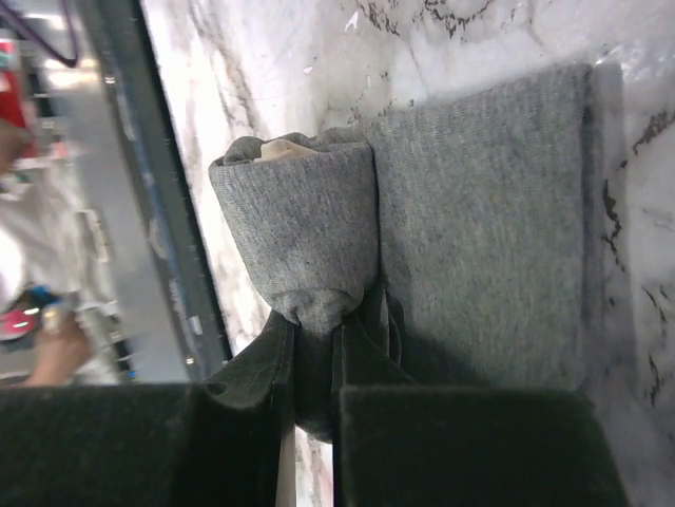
the spot at (510, 148) camera range:
82 millimetres
the spot at (105, 247) distance from viewpoint:
607 millimetres
the spot at (335, 363) to the spot at (105, 247) dist:
623 millimetres
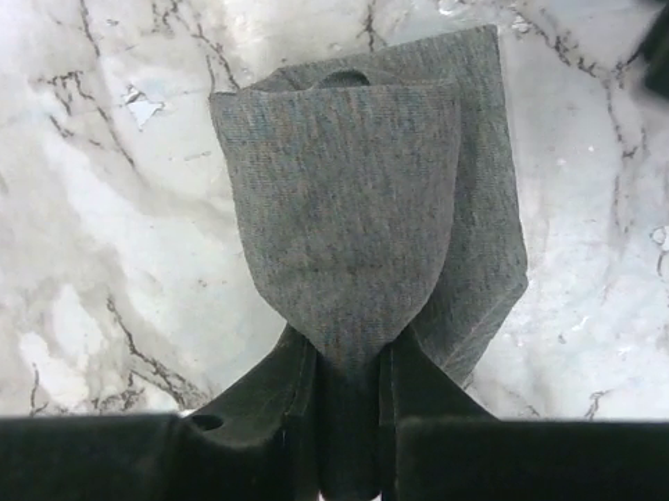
the spot at (138, 297) camera range:
161 millimetres
the spot at (310, 6) distance from viewpoint:
129 millimetres
the spot at (289, 386) to the spot at (310, 6) dist:
89 millimetres
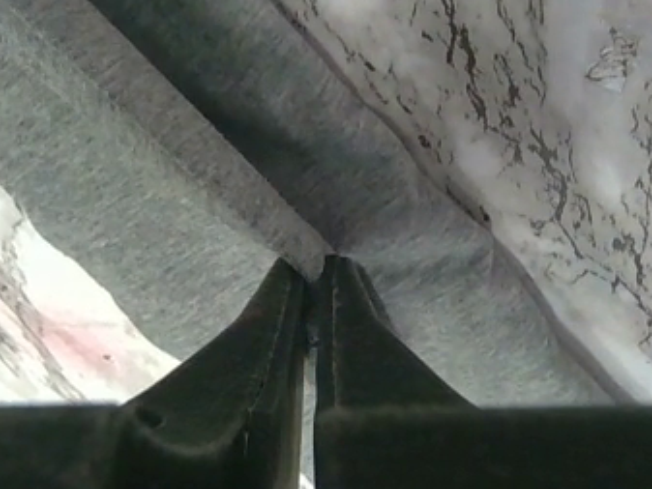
the spot at (596, 283) camera range:
162 millimetres
the spot at (80, 221) distance from viewpoint:
180 millimetres
the spot at (335, 143) to the spot at (258, 368) dist:
69 millimetres
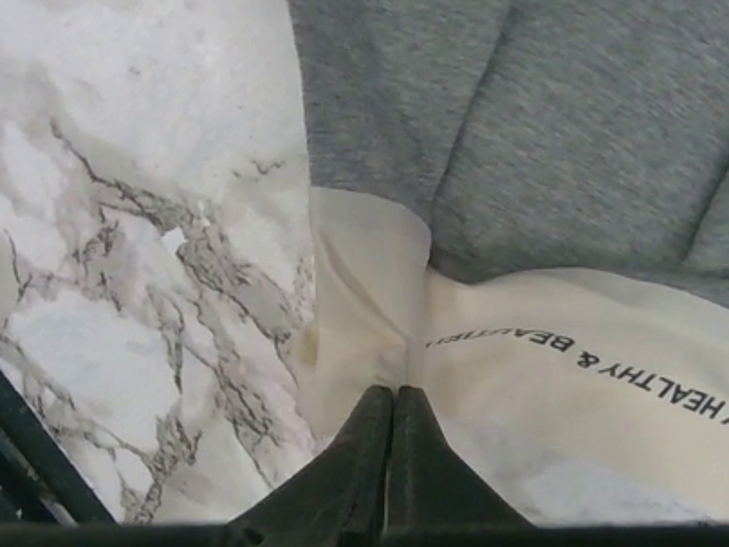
the spot at (417, 0) camera range:
179 millimetres
the spot at (717, 139) distance from viewpoint:
182 millimetres
the spot at (378, 499) to the spot at (417, 0) dist:
134 millimetres
